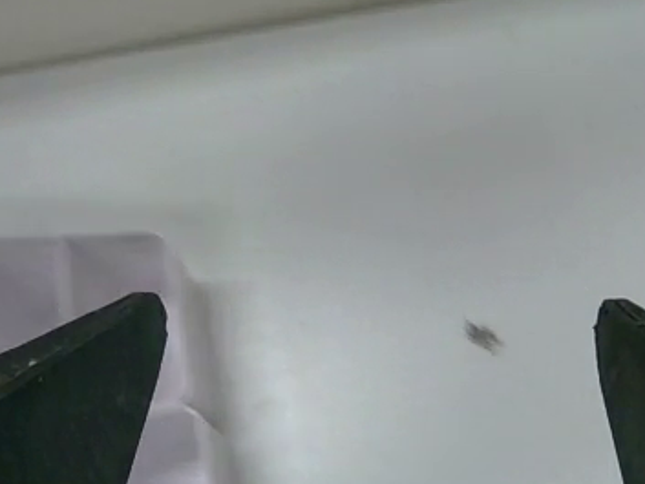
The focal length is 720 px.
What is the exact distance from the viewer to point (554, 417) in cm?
40.1

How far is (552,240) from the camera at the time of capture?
0.446 m

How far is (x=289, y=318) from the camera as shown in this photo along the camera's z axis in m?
0.441

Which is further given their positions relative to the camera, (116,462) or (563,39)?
(563,39)

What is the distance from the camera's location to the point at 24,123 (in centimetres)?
51.4

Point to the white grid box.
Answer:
(63, 309)

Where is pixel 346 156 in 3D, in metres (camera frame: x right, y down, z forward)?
(0.017, -0.058, 0.483)

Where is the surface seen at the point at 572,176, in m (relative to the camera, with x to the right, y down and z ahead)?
(0.168, -0.044, 0.463)

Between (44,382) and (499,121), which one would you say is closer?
(44,382)

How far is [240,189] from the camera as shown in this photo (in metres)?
0.480

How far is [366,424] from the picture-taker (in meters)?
0.411

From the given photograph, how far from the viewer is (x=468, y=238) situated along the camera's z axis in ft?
1.481

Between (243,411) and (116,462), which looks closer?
(116,462)

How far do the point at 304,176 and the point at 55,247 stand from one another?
0.170 m

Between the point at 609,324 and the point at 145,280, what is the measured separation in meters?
0.300

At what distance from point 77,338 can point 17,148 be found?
1.403 ft

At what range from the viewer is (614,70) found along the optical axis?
493mm

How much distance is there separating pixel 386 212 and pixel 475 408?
0.448ft
